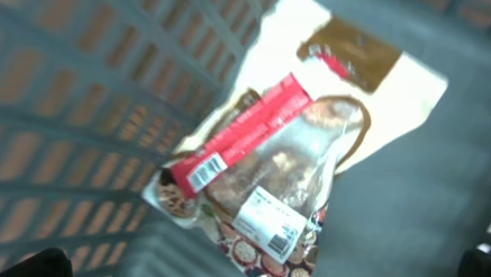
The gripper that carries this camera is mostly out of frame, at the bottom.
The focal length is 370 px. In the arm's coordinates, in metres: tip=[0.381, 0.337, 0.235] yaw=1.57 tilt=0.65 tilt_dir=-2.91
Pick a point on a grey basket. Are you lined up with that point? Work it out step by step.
Grey basket: pixel (74, 38)
Where the gripper would land, going straight down: (299, 227)
Error right in the image ≈ -0.092 m
Error up in the image ≈ 0.091 m
Image right, in the arm's axes = (cos(yaw), sin(yaw)) = (cos(1.57), sin(1.57)) = (0.001, 1.000)
Image up, in the arm's axes = (-sin(yaw), cos(yaw)) = (-1.000, 0.001)
Move = error right × image right + error up × image up = -0.092 × (0.001, 1.000) + 0.091 × (-1.000, 0.001) = (-0.091, -0.092) m
Goal = tip + move = (0.381, 0.337) + (-0.091, -0.092) = (0.290, 0.245) m
Distance to move = √((-0.091)² + (-0.092)²) = 0.129 m
Lined up (within 0.02 m)? 0.129 ≥ 0.02, so no
